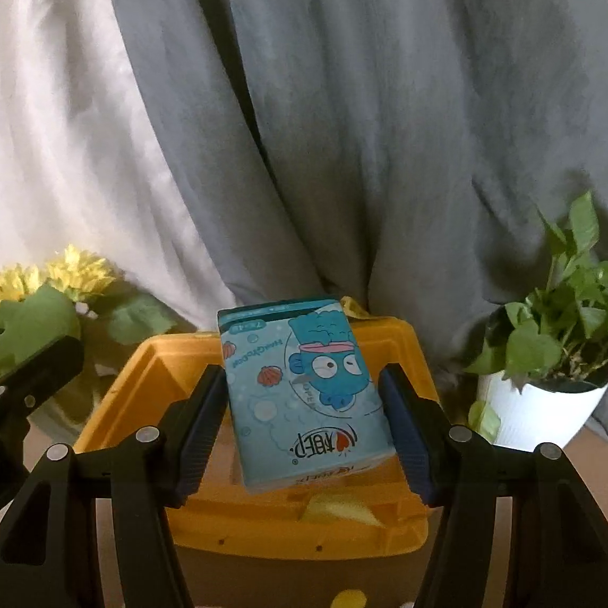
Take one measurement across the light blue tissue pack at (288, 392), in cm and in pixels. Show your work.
Real size ≈ 4.9 cm
Endpoints: (229, 403), (371, 377)
Apparent size = sqrt((371 - 229)^2 + (403 - 377)^2) = 144 px
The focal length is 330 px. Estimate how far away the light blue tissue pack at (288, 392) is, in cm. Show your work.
Distance from the camera = focal length * real size / apparent size = 330 * 4.9 / 144 = 11.2 cm
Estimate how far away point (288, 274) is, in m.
0.35
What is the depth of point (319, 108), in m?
0.27
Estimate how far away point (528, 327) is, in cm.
18.6
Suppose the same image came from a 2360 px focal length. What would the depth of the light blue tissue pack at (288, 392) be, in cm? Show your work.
Distance from the camera = focal length * real size / apparent size = 2360 * 4.9 / 144 = 80.3 cm
